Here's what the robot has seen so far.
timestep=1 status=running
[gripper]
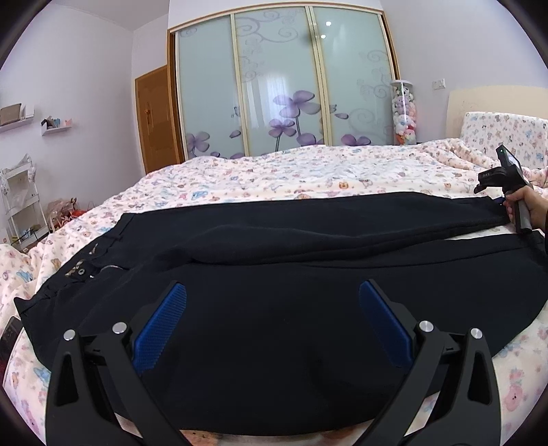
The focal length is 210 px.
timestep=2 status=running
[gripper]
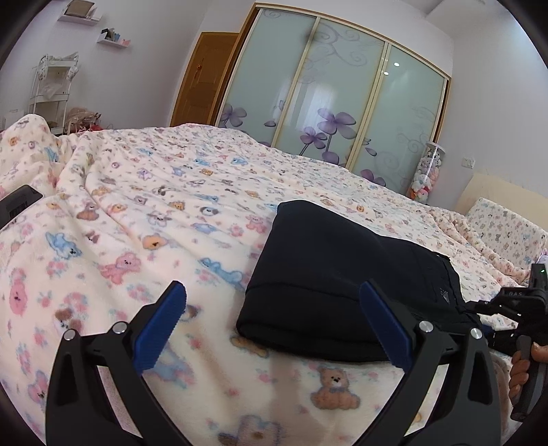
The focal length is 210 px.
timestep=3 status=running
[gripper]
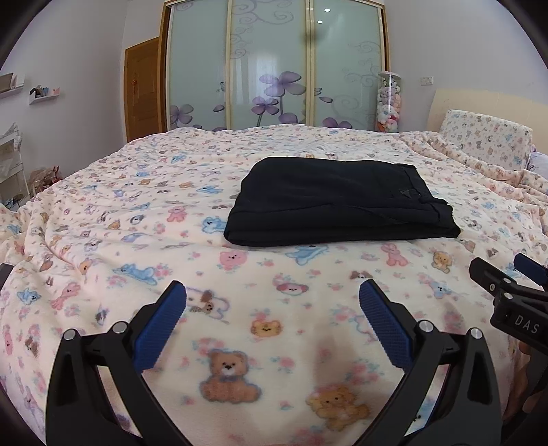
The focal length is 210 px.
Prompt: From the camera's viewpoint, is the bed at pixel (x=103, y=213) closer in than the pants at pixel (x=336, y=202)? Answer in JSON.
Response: {"value": false}

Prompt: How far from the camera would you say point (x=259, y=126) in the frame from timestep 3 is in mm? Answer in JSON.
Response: {"value_mm": 2057}

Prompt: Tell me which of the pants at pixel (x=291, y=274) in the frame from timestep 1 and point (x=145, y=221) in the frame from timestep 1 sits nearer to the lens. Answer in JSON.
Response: {"value": "pants at pixel (x=291, y=274) in the frame from timestep 1"}

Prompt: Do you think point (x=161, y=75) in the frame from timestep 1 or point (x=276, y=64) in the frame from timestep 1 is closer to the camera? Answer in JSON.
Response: {"value": "point (x=276, y=64) in the frame from timestep 1"}

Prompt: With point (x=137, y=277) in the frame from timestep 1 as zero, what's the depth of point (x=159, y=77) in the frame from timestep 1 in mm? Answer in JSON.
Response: {"value_mm": 1980}

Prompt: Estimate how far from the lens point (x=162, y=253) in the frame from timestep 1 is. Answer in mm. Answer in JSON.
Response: {"value_mm": 237}

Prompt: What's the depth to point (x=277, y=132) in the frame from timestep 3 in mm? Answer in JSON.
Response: {"value_mm": 1099}

